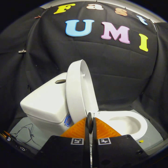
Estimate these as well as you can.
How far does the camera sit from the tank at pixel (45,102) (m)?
0.156 metres
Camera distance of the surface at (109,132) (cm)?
8.1 centimetres
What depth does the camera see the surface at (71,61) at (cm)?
76.5 centimetres
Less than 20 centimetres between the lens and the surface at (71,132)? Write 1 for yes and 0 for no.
1
